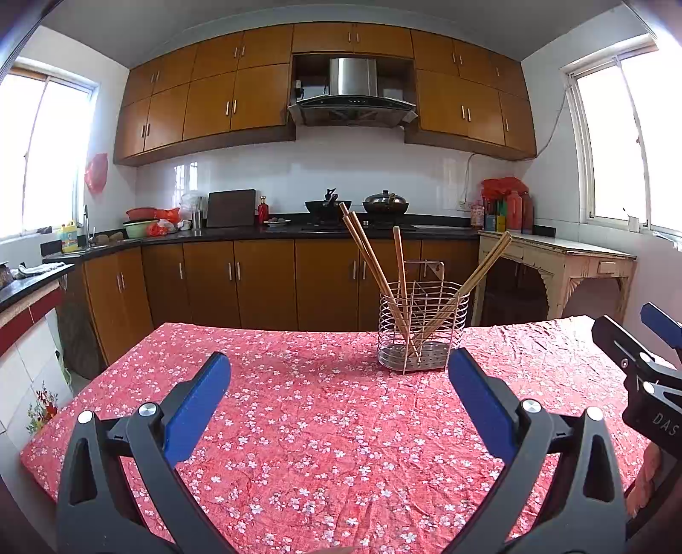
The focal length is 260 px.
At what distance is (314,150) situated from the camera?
1882 mm

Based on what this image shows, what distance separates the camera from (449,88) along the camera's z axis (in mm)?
1438

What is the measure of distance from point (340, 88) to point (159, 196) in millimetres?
1798

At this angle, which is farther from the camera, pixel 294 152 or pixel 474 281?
pixel 294 152

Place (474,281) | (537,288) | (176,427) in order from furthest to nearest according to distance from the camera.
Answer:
(537,288)
(474,281)
(176,427)

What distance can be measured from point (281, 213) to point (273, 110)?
2.640 feet

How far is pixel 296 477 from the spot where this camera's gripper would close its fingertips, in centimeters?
18.4

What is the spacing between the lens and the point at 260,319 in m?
1.589

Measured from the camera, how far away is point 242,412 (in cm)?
29.3

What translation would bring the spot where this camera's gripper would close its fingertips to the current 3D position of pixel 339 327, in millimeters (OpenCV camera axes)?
(-1, 283, 1495)

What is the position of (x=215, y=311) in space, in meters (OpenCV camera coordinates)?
(-0.809, 0.222, 1.564)

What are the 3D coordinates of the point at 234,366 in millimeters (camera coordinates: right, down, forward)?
(-176, 149, 396)

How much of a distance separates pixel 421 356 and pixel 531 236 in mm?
1326

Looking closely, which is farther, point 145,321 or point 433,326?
point 145,321

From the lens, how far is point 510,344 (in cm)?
45.4

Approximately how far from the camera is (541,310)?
3.809 ft

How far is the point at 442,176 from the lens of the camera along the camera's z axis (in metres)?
1.950

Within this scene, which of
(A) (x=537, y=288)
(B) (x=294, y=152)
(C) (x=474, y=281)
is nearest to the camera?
(C) (x=474, y=281)

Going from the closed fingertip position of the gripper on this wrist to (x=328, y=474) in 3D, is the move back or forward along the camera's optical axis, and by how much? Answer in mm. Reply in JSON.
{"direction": "forward", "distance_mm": 78}

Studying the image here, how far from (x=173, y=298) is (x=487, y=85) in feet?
9.353

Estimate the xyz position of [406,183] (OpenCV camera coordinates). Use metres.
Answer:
(0.523, -0.741, 1.959)

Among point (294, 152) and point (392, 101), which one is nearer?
point (392, 101)

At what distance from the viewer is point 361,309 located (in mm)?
1597

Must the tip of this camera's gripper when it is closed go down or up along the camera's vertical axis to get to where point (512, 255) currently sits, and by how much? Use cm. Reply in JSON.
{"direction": "up", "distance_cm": 14.1}

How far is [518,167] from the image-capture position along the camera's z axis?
1.859 meters

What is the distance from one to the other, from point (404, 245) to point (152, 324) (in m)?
1.848

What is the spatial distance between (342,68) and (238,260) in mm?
1513
